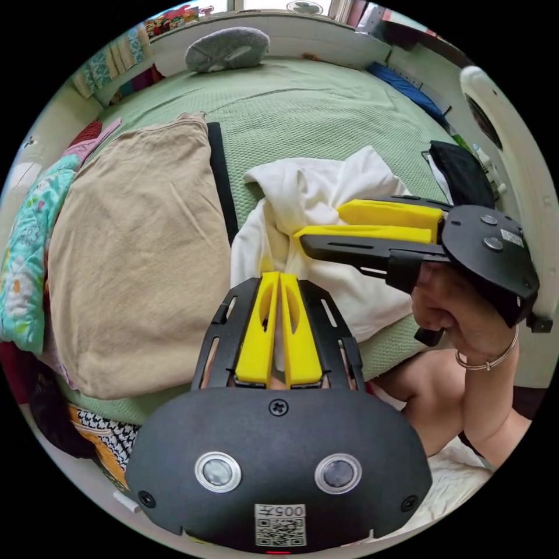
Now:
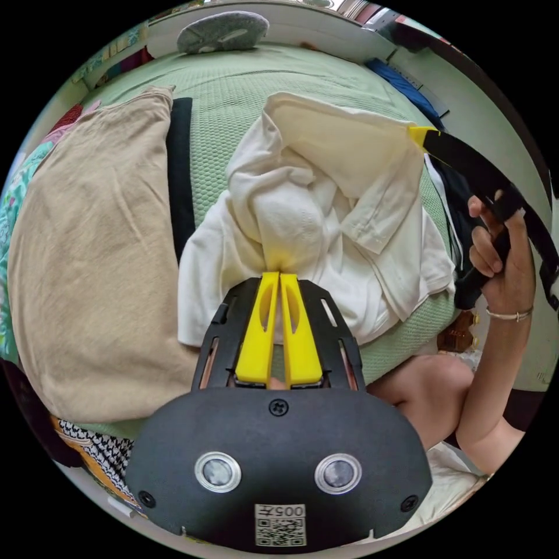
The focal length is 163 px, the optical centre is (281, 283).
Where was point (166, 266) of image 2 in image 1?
[226, 255]
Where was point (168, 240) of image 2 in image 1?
[225, 238]
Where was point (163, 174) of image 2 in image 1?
[215, 191]
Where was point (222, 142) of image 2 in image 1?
[252, 163]
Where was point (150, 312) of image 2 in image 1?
[214, 287]
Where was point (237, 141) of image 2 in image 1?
[264, 162]
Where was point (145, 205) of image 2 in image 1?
[207, 213]
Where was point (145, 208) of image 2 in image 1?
[206, 215]
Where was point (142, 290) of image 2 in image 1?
[208, 271]
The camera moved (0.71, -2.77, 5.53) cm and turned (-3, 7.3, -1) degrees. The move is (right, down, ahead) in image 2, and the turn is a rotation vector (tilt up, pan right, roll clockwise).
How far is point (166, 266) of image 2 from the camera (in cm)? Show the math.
Same point in image 1: (226, 255)
Lens distortion: too large to triangulate
Depth by eye ≈ 10.8 cm
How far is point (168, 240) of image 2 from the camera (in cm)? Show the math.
Same point in image 1: (225, 238)
Lens distortion: too large to triangulate
Depth by eye ≈ 11.2 cm
